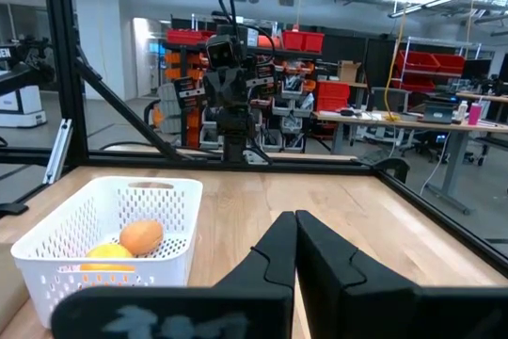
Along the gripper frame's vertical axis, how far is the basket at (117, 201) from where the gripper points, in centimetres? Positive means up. -13.4
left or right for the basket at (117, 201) left
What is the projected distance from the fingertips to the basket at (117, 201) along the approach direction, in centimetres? 28.7
